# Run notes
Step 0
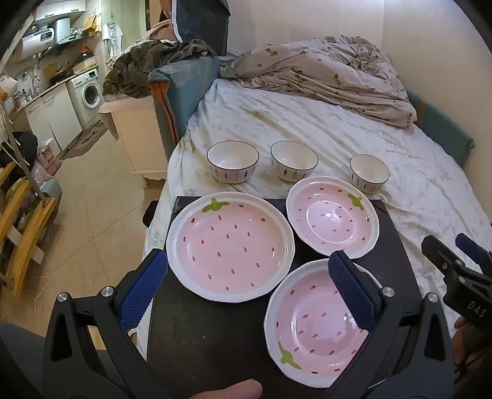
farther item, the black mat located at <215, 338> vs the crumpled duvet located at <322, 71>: crumpled duvet
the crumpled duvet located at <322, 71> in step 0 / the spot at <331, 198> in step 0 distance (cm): 88
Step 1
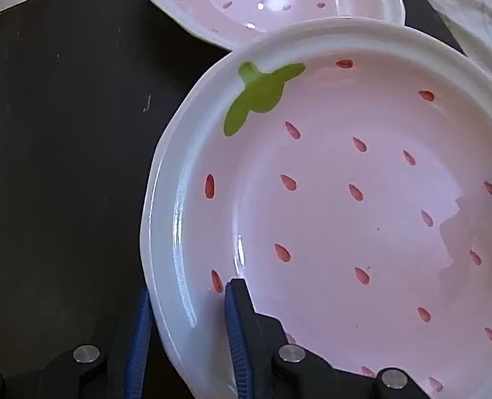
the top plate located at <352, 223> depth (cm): 15
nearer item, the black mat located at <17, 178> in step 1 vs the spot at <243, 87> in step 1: spot at <243, 87> in step 1
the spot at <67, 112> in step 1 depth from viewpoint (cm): 18
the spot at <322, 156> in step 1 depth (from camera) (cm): 15
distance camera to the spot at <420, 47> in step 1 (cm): 14
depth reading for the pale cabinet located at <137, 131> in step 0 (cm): 73
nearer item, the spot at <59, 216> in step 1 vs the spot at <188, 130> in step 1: spot at <188, 130> in step 1
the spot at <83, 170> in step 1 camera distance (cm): 17
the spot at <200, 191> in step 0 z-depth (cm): 39
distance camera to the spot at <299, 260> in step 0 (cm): 29
